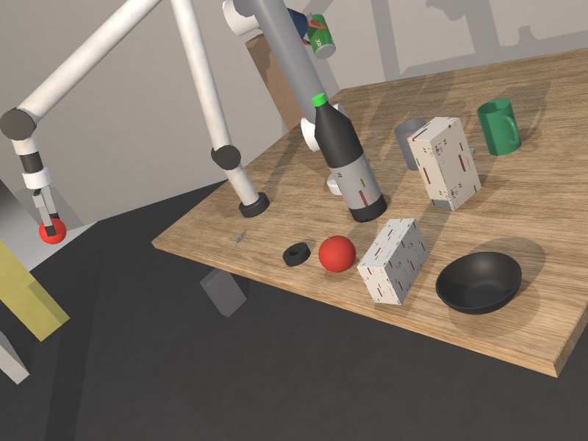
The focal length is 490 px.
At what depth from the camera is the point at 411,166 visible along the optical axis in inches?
49.96

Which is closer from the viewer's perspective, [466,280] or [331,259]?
[466,280]

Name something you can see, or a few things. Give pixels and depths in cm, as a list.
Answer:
- box [445,162]: 100.2 cm
- can [320,39]: 145.6 cm
- bowl [479,282]: 83.5 cm

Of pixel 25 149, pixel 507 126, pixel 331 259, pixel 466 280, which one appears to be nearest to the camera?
pixel 466 280

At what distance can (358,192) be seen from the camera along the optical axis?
1.129 metres

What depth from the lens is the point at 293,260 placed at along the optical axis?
1.141 m

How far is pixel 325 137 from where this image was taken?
1069mm

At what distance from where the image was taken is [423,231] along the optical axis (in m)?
1.036

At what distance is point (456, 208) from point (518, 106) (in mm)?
455

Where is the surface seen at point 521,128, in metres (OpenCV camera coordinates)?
(0.554, -0.223, 1.202)

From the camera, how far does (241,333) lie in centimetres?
241.2

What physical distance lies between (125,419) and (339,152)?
1.818m

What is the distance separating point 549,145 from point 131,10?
1.028 metres

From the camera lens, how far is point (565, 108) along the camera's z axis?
3.900ft

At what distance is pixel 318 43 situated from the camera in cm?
145.6

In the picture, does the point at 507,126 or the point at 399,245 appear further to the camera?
the point at 507,126

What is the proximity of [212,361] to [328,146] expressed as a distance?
156.7 centimetres

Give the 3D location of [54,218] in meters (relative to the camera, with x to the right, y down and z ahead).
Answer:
(-0.639, -0.005, 1.318)
